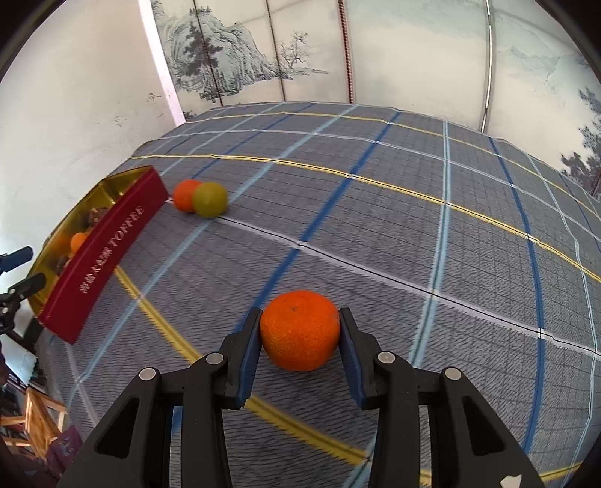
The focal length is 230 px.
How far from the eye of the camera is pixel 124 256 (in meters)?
0.207

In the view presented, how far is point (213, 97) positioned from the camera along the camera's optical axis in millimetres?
1206

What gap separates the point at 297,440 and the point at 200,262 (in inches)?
5.99

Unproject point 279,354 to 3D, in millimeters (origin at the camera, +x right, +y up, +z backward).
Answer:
(-9, -44, -95)

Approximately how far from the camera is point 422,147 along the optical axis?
0.273 meters

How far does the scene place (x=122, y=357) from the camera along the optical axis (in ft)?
0.424

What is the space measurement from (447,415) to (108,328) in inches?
9.43

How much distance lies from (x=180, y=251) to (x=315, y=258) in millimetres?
125

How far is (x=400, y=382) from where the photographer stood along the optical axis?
2.37 inches

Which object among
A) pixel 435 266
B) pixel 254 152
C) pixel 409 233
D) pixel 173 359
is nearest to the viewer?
pixel 173 359

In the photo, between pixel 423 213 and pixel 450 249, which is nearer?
pixel 450 249

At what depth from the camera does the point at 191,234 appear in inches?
8.22

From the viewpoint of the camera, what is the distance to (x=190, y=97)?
4.185 feet

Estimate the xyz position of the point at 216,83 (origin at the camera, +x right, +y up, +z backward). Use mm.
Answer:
(-525, 1098, -1108)

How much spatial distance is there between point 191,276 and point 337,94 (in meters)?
0.915

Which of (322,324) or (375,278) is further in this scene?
(375,278)

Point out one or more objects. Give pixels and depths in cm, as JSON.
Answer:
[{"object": "orange mandarin", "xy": [299, 329], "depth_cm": 9.4}, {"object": "plaid tablecloth", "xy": [413, 210], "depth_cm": 18.9}]

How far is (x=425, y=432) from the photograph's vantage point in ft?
0.261
